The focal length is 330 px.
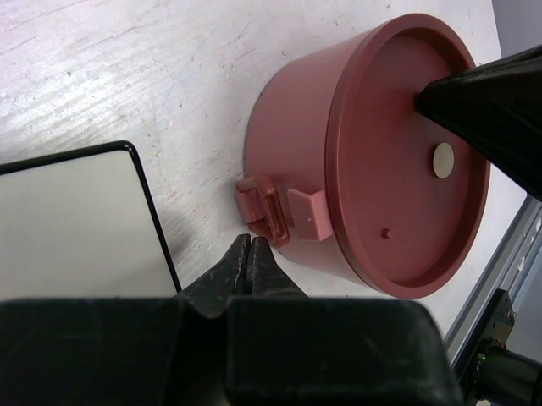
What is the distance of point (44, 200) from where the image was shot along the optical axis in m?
0.121

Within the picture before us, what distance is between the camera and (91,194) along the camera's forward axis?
129mm

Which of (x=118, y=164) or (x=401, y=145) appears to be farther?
(x=401, y=145)

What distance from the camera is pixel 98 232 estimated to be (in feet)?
0.438

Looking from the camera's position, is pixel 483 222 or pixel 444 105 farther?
pixel 483 222

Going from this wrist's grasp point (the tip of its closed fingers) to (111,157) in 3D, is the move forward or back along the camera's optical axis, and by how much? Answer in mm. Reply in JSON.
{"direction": "back", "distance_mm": 22}

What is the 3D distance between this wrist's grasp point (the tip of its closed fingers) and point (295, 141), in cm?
5.1

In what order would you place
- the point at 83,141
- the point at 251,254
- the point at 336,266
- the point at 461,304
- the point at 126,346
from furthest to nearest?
the point at 461,304 > the point at 336,266 > the point at 83,141 > the point at 251,254 > the point at 126,346

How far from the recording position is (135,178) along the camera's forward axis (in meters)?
0.134

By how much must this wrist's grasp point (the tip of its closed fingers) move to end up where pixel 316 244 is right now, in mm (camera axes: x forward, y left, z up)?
(10, -30, -1)

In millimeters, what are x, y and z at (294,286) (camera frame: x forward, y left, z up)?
(90, -8, -22)

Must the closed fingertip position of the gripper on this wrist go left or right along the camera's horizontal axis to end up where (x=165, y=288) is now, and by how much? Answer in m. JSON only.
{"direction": "left", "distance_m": 0.040}

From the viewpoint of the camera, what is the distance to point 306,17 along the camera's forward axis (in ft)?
0.680

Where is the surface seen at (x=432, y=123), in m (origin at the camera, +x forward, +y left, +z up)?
(0.187, -0.095, 0.047)

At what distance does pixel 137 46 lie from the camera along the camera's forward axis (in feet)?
0.499

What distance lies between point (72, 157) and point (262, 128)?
0.306 feet

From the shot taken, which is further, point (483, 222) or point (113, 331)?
point (483, 222)

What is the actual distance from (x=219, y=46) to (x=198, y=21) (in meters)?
0.015

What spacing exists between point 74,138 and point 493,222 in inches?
17.40

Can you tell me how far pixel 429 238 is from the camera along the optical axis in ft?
0.636

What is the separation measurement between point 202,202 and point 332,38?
0.142 meters

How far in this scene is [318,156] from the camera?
0.142 metres

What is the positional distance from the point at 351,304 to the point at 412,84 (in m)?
0.172

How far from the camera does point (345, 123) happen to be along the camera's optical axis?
13.6cm

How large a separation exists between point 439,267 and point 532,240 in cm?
40.7

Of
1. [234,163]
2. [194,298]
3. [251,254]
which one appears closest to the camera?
[194,298]

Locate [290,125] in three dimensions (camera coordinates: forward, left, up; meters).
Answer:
(0.159, -0.012, 0.039)
